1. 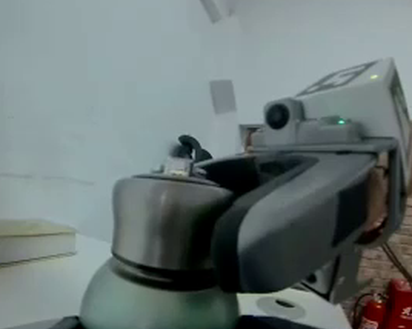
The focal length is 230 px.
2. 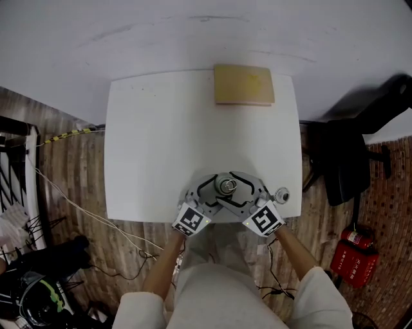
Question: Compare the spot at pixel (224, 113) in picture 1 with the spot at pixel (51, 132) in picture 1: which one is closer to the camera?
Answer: The spot at pixel (51, 132) in picture 1

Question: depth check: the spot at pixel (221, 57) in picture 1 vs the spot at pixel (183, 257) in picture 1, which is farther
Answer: The spot at pixel (221, 57) in picture 1

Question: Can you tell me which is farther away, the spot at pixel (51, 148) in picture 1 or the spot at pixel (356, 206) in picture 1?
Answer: The spot at pixel (51, 148) in picture 1

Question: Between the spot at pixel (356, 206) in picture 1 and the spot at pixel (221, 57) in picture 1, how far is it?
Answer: Approx. 1.747 m

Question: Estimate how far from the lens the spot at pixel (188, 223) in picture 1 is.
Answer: Approx. 0.087 m

